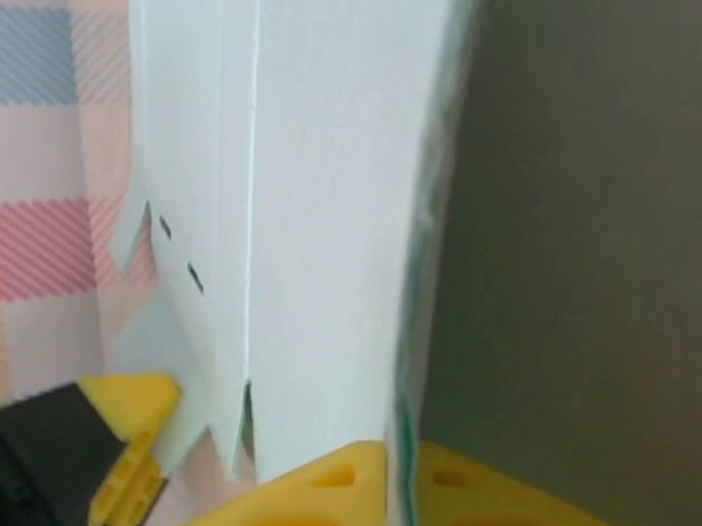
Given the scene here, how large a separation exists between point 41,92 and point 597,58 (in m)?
0.611

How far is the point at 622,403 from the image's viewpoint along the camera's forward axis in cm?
8.7

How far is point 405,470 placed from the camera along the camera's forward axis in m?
0.082

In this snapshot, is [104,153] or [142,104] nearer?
[142,104]

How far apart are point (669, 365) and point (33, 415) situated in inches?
9.79

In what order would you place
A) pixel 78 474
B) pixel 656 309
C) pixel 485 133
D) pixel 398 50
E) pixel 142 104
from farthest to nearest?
pixel 142 104
pixel 78 474
pixel 398 50
pixel 485 133
pixel 656 309

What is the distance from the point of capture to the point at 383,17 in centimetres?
13.5

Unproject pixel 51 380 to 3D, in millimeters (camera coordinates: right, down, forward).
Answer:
(-275, 108, 611)

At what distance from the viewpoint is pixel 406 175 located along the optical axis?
0.133m

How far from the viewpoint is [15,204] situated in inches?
23.15

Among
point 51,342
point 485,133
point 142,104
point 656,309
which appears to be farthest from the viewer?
point 51,342

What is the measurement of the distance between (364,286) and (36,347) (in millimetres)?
536

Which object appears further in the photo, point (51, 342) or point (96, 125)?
point (51, 342)

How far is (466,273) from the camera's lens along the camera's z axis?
0.373ft

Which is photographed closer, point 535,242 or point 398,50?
point 535,242

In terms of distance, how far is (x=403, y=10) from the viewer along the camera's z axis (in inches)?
5.00

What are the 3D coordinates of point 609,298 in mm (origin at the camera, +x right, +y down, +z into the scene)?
(35, 5, 86)

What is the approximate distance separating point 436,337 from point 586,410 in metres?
0.037

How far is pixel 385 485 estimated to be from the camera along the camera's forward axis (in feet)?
0.255

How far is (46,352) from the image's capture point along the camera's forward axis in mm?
608

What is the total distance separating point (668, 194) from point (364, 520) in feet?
0.171

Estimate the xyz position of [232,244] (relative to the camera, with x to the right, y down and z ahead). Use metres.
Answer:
(-0.045, -0.007, 0.252)

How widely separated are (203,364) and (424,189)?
200 mm
